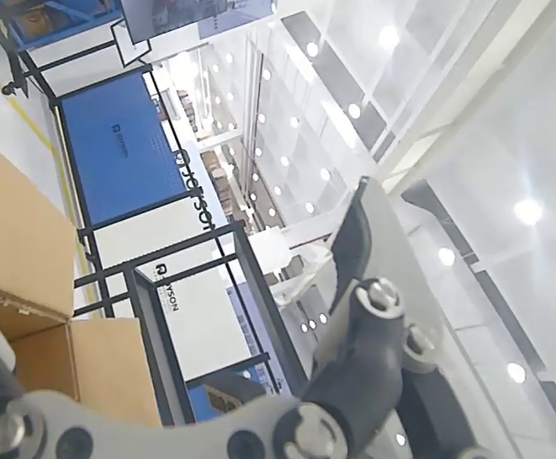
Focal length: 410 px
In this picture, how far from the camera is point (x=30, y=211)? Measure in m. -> 0.359 m
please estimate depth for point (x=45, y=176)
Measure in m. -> 2.786 m
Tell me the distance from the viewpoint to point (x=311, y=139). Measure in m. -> 5.972 m
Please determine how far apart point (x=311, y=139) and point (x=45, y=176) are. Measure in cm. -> 400.1 cm
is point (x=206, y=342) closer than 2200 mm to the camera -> no
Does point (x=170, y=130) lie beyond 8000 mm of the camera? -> no
